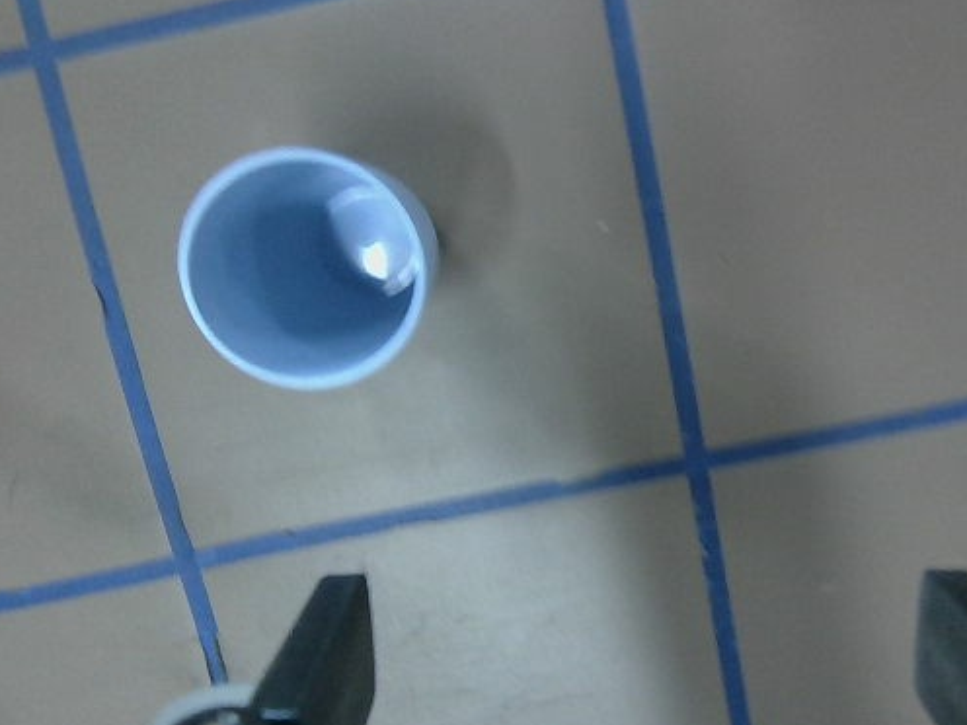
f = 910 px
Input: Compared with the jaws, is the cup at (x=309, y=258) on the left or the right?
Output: left
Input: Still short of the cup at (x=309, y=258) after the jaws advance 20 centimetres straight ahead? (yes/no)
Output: yes
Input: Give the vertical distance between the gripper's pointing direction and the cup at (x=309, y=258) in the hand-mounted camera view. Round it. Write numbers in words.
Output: up by four centimetres
